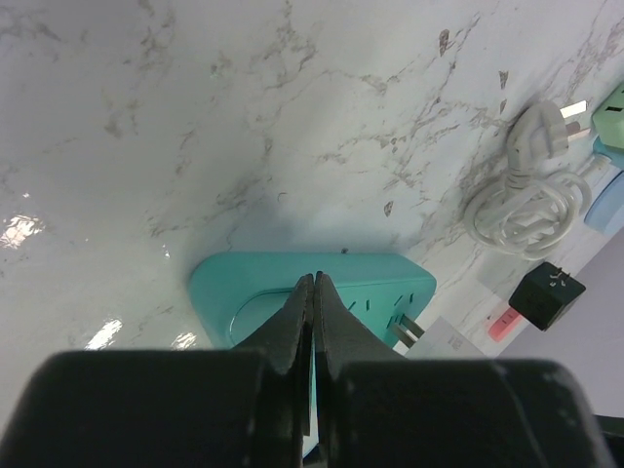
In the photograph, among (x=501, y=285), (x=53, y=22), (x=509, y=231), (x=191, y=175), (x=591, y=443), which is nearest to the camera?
(x=591, y=443)

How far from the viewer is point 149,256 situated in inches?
5.37

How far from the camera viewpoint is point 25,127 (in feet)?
0.30

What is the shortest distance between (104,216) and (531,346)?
37.20 inches

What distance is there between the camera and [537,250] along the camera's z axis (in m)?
0.32

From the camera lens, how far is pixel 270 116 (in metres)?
0.13

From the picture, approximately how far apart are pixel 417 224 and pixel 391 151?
2.92 inches

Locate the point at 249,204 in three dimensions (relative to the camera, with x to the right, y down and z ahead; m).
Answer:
(-0.027, -0.012, 0.150)

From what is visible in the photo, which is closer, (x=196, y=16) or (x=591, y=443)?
(x=591, y=443)

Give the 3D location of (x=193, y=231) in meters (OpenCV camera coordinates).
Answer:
(-0.046, -0.001, 0.141)

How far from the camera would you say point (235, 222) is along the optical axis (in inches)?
5.94

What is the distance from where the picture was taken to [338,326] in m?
0.09

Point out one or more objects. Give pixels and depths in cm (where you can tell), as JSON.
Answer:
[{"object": "black adapter", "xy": [546, 293], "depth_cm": 49.1}, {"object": "coiled white cable", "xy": [526, 205]}]

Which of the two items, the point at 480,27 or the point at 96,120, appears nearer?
the point at 96,120

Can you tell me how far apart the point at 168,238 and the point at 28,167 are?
48mm

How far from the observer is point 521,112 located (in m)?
0.23

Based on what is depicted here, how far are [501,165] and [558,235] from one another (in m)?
0.10

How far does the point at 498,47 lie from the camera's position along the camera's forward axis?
0.600 ft
